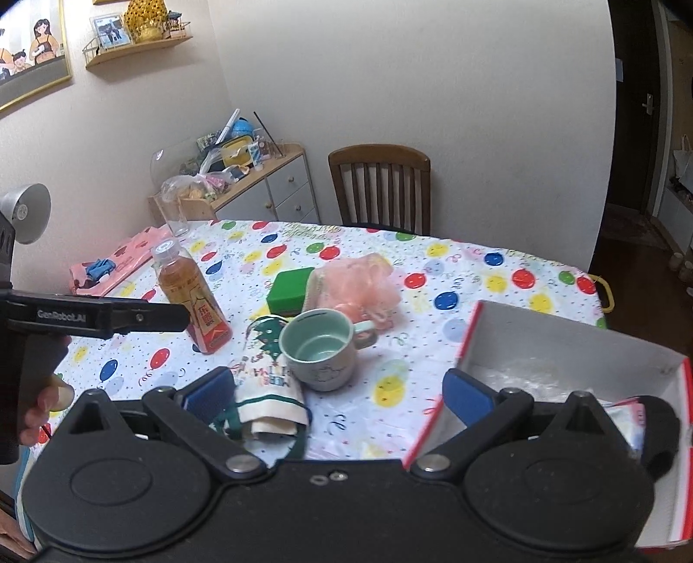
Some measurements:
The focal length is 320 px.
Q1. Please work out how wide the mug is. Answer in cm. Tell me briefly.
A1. 9.8 cm

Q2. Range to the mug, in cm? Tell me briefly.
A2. 43.4 cm.

